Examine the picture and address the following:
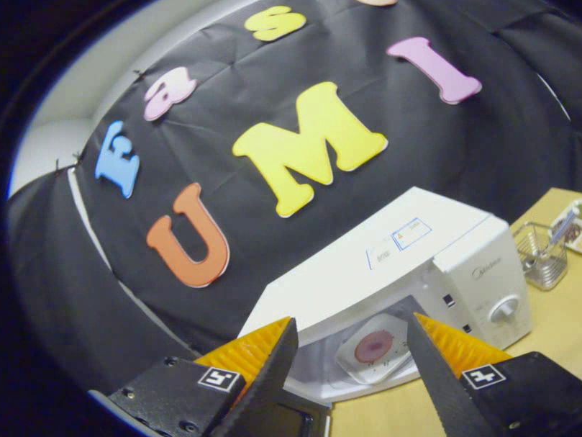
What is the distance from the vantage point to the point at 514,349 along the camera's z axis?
6.42 inches

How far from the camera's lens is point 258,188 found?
64.8 cm

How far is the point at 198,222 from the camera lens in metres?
0.70

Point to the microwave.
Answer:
(399, 267)

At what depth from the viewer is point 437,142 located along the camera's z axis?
50.2 cm

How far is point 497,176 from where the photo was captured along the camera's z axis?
460 millimetres

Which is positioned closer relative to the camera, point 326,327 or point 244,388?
point 244,388

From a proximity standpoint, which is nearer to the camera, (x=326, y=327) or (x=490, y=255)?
(x=490, y=255)

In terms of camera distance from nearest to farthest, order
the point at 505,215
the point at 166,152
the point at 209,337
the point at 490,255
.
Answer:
the point at 490,255, the point at 505,215, the point at 166,152, the point at 209,337

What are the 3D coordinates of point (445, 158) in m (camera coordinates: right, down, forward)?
(0.412, -0.198, 0.504)

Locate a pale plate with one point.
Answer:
(362,363)

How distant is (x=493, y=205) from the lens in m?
0.48

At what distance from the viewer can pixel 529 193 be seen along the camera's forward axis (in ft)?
1.40

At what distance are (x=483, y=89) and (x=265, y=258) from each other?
923mm

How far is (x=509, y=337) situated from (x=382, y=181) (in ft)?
1.68

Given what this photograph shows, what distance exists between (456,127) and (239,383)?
2.384 ft

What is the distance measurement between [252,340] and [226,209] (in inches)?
23.50

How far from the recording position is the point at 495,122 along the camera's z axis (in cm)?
42.1

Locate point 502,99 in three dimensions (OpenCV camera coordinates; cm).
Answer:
(62.0, -45.9, 38.5)
